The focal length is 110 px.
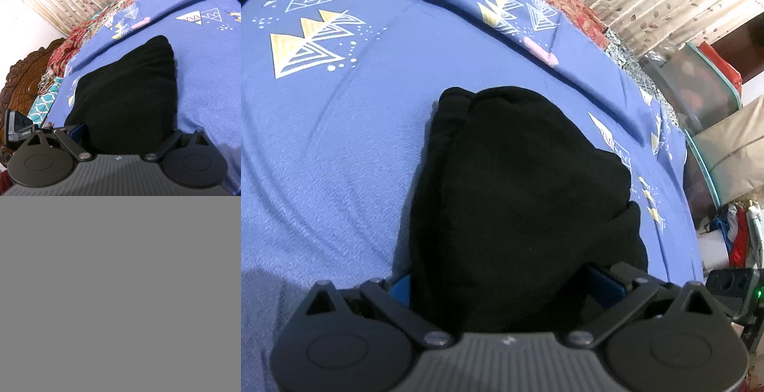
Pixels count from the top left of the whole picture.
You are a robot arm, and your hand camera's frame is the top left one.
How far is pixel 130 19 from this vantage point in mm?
404

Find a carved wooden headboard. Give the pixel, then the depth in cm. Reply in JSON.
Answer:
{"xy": [22, 78], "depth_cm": 83.6}

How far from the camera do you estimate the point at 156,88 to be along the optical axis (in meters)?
0.118

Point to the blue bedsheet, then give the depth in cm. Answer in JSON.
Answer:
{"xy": [203, 90], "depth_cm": 11.1}

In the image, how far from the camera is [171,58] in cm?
14.2

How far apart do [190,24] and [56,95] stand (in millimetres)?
909

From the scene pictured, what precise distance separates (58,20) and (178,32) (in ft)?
5.279

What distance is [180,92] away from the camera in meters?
0.128

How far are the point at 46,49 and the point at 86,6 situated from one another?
719mm

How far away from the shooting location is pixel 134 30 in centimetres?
39.2

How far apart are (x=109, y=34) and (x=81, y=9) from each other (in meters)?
1.000

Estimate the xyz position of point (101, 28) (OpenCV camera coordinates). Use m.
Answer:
(-0.095, -0.375, 0.545)

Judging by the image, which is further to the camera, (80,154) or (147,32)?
(147,32)

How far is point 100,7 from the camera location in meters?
0.983

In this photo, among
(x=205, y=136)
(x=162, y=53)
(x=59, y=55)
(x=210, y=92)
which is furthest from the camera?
(x=59, y=55)

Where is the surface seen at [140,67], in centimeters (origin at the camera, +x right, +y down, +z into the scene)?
(2.9, -3.5, 13.9)

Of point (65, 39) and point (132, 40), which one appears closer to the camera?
point (132, 40)

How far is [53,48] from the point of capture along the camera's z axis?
118.1 cm

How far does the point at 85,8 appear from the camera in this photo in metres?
1.000
